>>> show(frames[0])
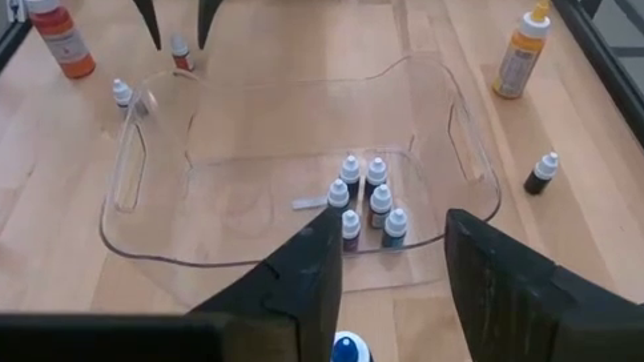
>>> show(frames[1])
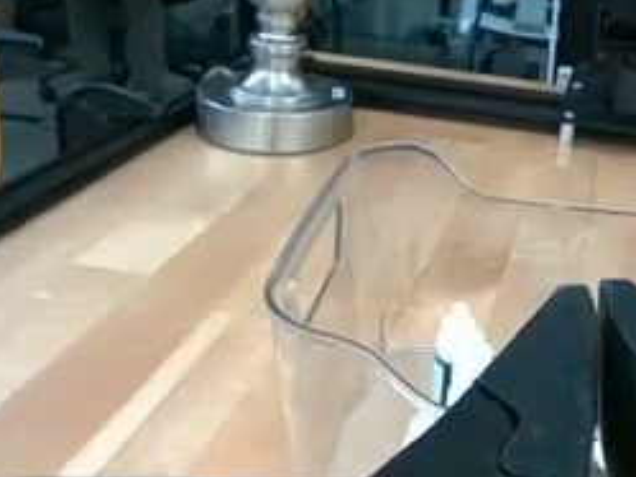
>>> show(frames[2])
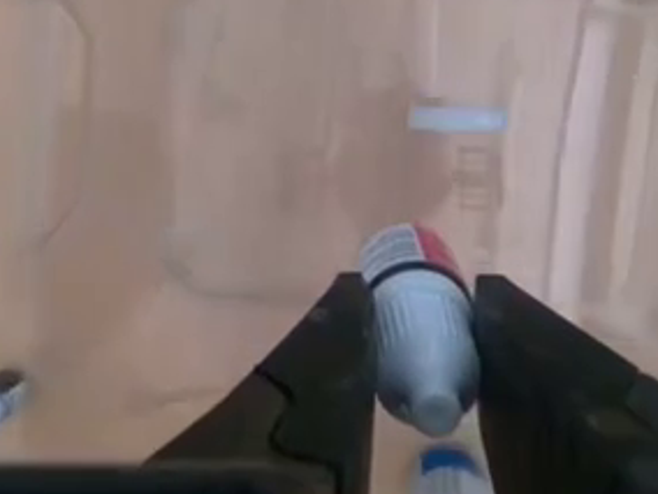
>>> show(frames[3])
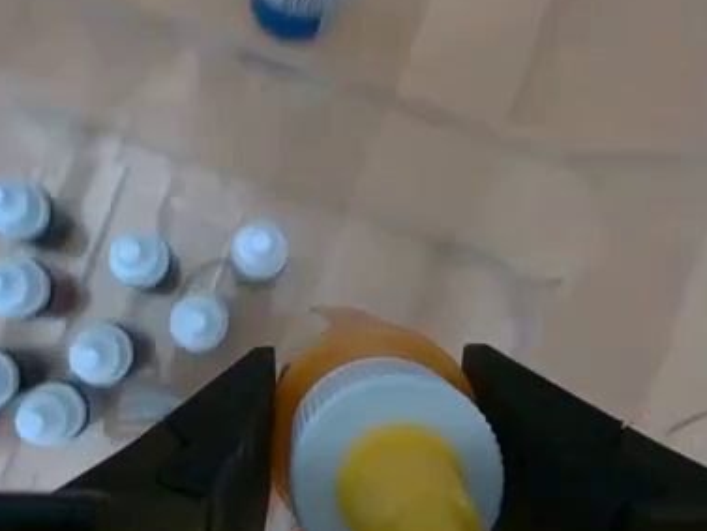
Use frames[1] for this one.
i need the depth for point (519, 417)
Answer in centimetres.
6.7
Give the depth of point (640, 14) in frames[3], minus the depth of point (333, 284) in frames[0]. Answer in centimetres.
18.1
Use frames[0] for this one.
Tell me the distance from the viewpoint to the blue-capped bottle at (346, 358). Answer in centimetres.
23.0
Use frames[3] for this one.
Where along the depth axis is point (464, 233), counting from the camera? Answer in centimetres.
24.1
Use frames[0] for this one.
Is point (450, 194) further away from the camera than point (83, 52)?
No
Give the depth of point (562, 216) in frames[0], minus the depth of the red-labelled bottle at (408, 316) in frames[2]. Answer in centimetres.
28.7
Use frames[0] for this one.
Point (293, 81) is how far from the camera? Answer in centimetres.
50.6
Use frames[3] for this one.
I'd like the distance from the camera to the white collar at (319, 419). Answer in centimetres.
7.7
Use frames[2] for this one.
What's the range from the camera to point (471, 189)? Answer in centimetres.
31.4
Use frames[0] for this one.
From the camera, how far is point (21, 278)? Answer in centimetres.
36.0
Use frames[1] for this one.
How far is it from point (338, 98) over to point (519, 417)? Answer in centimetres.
65.8
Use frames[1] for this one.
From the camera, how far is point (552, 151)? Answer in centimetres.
68.2
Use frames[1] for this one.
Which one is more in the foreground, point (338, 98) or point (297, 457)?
point (297, 457)
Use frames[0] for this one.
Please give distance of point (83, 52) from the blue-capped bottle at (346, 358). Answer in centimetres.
45.1
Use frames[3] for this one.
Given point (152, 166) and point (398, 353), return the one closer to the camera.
point (398, 353)
